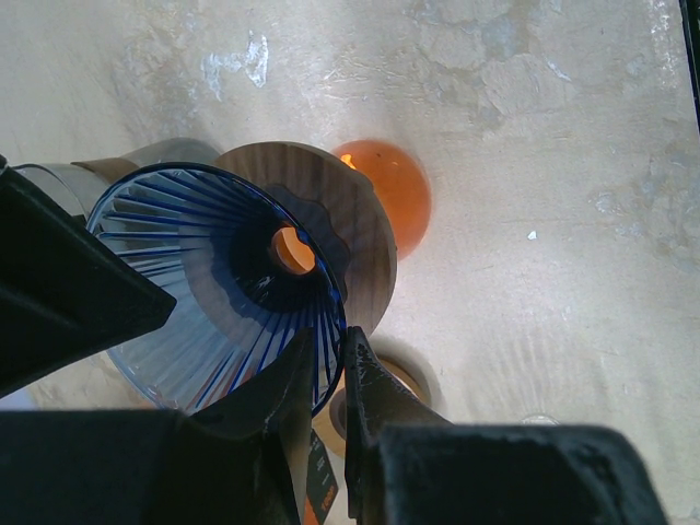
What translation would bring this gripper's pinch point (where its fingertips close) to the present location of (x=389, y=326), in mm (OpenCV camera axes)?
(35, 22, 186)

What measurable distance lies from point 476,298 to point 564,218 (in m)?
0.079

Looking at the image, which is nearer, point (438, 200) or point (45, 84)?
point (438, 200)

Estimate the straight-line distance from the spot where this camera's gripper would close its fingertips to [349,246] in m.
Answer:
0.033

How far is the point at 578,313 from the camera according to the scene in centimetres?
28.6

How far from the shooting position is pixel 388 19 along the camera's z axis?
0.877 ft

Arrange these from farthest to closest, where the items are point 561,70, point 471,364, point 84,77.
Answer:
point 84,77
point 471,364
point 561,70

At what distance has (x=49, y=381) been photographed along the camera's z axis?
1.639ft

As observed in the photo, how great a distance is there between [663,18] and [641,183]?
0.286ft

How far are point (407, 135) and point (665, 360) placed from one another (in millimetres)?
227

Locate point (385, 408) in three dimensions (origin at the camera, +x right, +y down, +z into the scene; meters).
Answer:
(0.006, 0.027, 0.081)

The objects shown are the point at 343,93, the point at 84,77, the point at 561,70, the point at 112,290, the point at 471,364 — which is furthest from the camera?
the point at 84,77

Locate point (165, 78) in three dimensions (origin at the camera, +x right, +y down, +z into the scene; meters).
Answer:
(-0.148, -0.147, 0.329)

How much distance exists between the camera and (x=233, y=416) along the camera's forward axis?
0.244ft

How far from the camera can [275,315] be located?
188mm

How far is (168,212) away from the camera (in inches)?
6.18

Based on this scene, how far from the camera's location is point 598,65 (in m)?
0.240

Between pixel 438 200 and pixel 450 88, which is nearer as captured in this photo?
pixel 450 88

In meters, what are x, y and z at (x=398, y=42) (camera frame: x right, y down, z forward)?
(0.028, -0.143, 0.270)

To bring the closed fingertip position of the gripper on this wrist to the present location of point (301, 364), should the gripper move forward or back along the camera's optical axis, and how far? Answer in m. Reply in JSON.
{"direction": "back", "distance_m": 0.042}

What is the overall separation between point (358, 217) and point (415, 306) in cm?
18.2

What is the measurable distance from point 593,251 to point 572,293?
31 mm

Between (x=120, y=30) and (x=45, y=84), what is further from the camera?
(x=45, y=84)

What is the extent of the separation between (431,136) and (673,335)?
0.665ft

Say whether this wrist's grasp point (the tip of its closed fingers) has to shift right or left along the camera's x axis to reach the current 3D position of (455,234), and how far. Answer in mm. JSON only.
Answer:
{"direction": "right", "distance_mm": 78}

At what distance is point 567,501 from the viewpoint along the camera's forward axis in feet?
0.100

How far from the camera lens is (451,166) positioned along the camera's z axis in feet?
0.928
